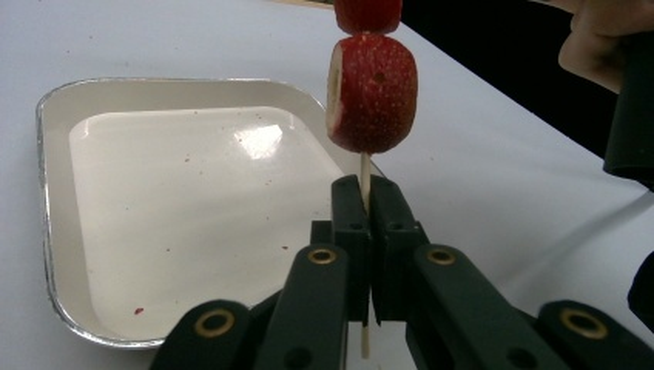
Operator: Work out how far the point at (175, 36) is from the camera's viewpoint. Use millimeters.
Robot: Around 279 millimeters.
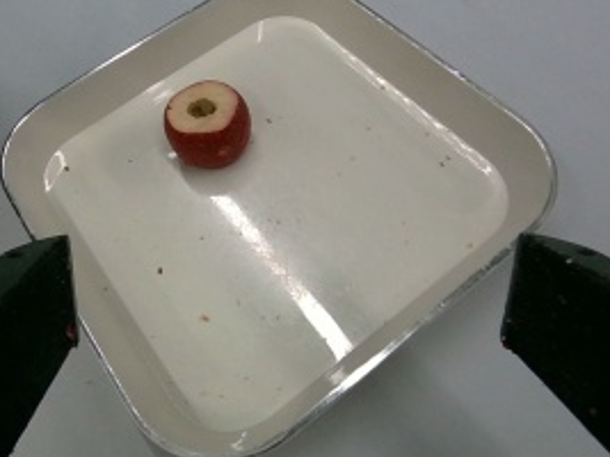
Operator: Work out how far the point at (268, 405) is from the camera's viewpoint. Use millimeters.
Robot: Around 146 millimeters.
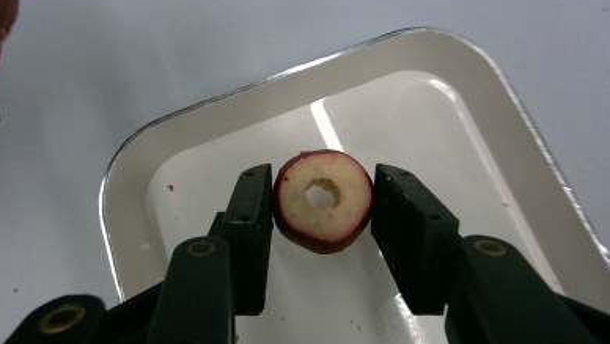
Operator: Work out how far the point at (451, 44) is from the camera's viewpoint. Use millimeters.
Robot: Around 127 millimeters.
